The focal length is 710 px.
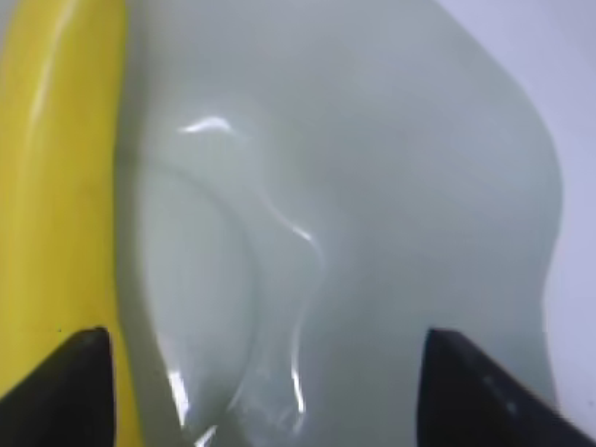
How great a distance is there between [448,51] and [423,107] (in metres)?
0.013

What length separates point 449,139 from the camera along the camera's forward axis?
154 millimetres

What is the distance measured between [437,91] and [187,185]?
0.077 metres

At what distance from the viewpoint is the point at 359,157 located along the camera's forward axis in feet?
0.576

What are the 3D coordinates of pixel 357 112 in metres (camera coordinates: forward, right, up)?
(0.172, 0.014, 0.027)

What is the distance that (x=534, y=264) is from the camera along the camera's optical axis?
0.190 meters

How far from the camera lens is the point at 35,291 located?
0.496ft

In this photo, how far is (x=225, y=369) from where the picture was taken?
0.183 metres

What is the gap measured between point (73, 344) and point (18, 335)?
0.044 metres

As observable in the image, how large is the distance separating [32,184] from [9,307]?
2.9 centimetres

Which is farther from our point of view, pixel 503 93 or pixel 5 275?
pixel 503 93

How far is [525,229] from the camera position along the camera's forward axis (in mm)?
193

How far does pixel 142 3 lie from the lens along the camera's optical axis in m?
0.178

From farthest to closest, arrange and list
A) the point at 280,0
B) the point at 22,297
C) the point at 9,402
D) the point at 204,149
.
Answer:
the point at 204,149 > the point at 280,0 > the point at 22,297 > the point at 9,402

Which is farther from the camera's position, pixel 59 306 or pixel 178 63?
pixel 178 63

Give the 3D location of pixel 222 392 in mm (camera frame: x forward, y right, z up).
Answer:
(181, -19, -42)

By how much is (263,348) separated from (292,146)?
0.176 ft

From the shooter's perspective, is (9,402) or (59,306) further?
(59,306)

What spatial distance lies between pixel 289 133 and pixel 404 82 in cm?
4.1

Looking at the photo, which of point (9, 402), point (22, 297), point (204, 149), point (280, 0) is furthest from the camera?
point (204, 149)

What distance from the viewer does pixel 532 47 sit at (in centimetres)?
20.9

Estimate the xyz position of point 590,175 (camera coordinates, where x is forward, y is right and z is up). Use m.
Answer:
(0.197, 0.077, 0.013)

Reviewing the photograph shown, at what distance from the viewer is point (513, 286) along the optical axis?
18.9 centimetres
